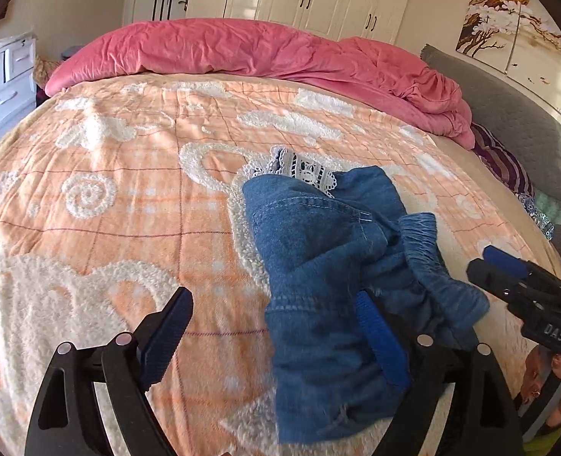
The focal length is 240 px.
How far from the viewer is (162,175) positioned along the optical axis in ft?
0.681

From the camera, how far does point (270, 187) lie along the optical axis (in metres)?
0.163

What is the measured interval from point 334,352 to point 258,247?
7.6cm

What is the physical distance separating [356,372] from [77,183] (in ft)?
0.919

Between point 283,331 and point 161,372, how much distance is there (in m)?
0.056

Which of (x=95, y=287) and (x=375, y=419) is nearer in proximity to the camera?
(x=375, y=419)

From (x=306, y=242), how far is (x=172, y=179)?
0.154 m

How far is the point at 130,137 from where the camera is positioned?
0.785 feet

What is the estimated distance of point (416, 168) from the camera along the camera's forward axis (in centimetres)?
38.0

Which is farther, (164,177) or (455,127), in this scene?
(455,127)

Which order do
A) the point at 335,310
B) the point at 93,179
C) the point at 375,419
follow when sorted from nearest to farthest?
the point at 375,419, the point at 335,310, the point at 93,179

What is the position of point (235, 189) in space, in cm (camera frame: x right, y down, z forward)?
(-4.3, -3.7, 21.9)

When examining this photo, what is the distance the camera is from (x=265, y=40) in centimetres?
56.1

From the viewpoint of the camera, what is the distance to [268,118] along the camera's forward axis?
35.7 centimetres

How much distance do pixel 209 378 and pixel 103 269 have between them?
0.106 meters

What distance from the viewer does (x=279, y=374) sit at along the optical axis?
0.297 feet

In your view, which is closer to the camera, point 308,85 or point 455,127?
point 308,85

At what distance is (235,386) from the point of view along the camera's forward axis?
0.349 feet

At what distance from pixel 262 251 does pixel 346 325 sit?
2.50 inches

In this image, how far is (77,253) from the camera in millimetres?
131

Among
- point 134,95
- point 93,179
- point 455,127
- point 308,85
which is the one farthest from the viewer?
point 455,127

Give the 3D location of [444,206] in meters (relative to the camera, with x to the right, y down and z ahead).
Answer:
(0.272, -0.037, 0.317)

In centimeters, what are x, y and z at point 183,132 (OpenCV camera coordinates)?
(-12.7, -12.6, 27.2)
